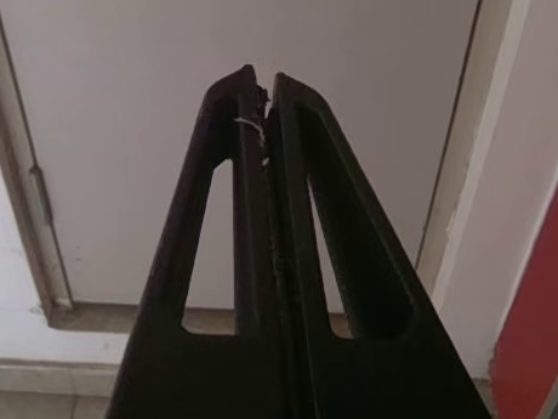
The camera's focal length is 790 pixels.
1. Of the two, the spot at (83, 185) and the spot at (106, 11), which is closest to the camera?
The spot at (106, 11).
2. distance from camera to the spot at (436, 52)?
811 mm.
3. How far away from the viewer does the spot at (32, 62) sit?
812 mm.
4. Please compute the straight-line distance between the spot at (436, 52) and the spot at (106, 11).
336 mm.
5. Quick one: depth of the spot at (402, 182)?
949 mm.
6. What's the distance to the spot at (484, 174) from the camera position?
898 mm.
